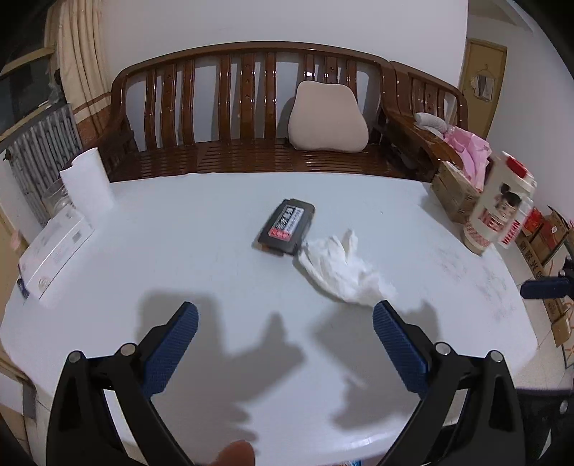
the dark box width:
0.056 m
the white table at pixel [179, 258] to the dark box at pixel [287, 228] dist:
0.155 m
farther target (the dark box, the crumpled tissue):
The dark box
